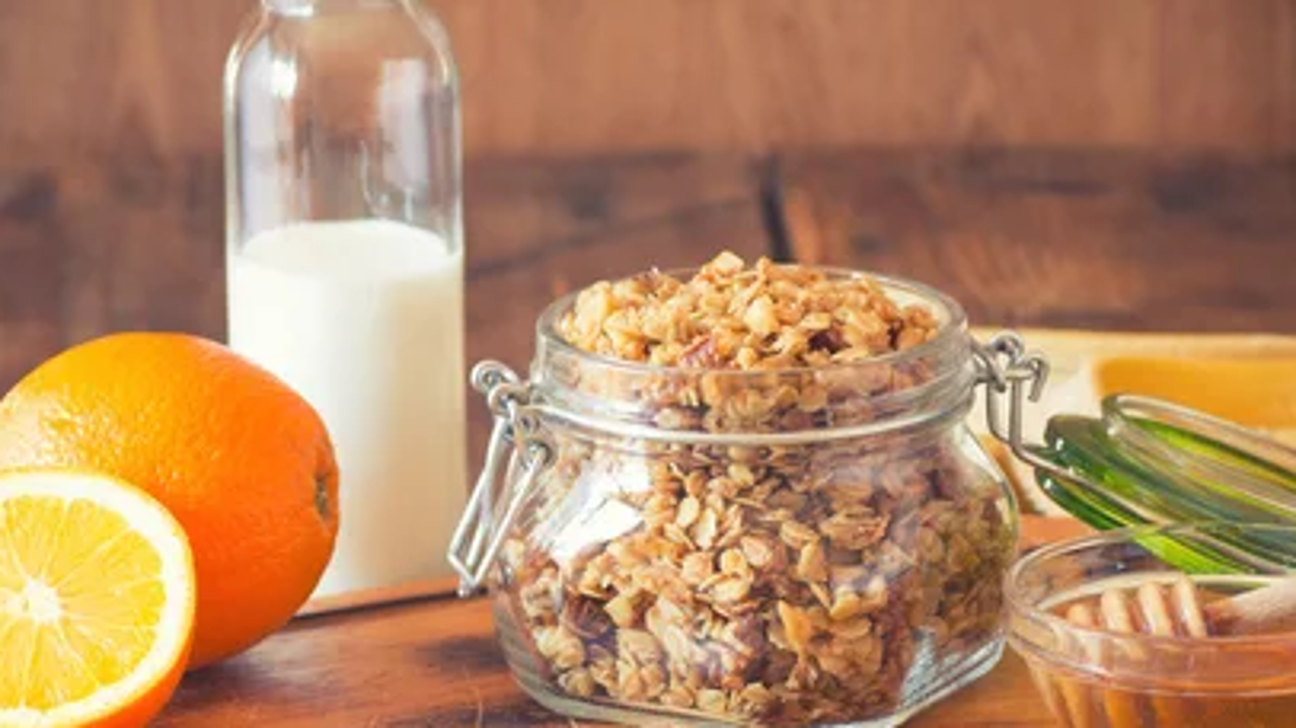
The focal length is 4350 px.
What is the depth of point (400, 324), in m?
1.079
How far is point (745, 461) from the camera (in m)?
0.947
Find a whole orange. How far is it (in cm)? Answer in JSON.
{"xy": [189, 464], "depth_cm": 98.9}
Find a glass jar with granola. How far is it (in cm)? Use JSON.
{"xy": [742, 502], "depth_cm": 94.7}
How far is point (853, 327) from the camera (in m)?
0.957
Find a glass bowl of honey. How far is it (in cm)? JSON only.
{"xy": [1217, 668], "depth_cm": 93.7}
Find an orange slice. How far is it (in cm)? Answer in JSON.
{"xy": [33, 614], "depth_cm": 95.1}
